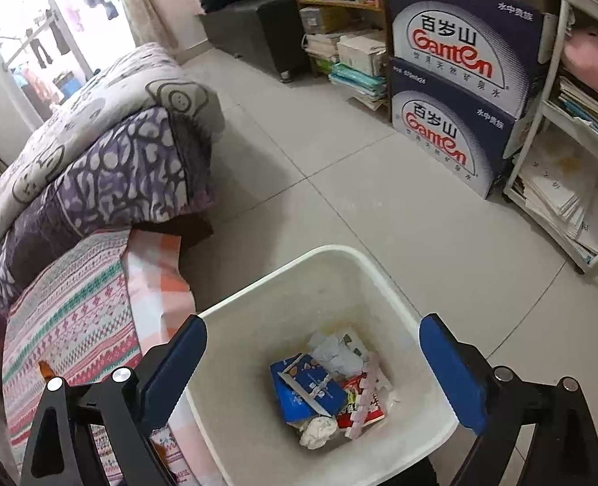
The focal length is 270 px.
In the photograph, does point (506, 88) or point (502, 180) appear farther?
point (502, 180)

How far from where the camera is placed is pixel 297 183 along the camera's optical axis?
2.331 ft

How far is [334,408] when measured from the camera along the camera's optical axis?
35.5cm

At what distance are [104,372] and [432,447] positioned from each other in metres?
0.37

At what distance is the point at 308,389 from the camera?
36.9 cm

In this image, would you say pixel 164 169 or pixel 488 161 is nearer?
pixel 164 169

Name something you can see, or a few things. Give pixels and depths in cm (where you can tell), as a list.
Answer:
- red wrapper (373, 415): 36.3 cm
- blue carton (304, 391): 36.5 cm
- white waste bin (408, 309)

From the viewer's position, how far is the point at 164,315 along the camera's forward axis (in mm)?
284

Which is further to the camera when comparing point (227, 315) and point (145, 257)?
point (145, 257)

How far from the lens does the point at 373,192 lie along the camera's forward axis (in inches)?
25.18

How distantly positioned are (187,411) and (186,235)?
1.560ft

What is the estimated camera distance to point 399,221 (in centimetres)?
58.2

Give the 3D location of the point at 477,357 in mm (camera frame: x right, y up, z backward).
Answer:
(58, -38, -69)

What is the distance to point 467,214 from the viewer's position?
0.55 m

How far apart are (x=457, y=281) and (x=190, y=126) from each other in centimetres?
62.6

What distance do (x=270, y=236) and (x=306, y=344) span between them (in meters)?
0.29

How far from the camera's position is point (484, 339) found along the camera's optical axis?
40.9 cm

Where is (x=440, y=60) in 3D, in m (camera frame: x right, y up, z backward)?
(0.301, 0.401, -0.438)
